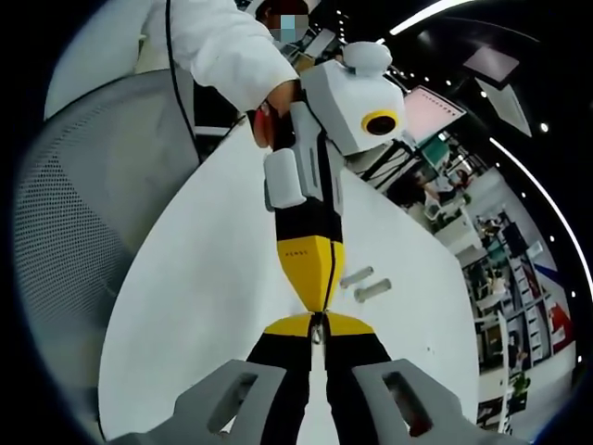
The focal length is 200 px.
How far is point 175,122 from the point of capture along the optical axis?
198mm

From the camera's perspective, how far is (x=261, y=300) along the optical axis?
0.227 metres

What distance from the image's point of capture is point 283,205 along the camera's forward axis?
0.342 feet

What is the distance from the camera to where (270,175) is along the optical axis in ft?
0.340

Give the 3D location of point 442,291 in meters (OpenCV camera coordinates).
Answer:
(0.455, 0.220, 0.531)

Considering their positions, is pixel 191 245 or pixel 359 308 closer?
pixel 191 245

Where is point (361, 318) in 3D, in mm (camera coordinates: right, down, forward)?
(88, 153, 295)

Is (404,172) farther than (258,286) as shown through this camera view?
Yes

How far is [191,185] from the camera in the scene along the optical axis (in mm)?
252

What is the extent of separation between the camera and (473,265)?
2733mm

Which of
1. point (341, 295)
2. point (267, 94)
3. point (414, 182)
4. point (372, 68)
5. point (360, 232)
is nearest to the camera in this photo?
point (372, 68)

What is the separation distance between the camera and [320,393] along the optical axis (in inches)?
7.35

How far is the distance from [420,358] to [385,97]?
47.4 centimetres

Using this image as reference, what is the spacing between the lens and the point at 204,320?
175 mm

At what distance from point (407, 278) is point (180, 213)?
49.3cm

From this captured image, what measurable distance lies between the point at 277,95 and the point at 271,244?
8.05 inches

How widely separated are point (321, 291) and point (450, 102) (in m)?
0.753
